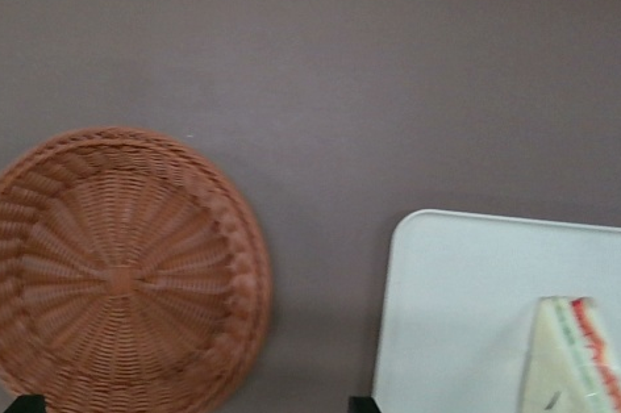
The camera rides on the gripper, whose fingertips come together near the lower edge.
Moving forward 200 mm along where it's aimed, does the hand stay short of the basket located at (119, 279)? yes
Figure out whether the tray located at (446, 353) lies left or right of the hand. right
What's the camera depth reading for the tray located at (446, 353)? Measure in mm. 511 mm
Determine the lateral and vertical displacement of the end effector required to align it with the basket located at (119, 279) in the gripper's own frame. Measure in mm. 106 mm left, 45 mm down
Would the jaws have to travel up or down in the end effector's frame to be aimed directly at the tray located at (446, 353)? down
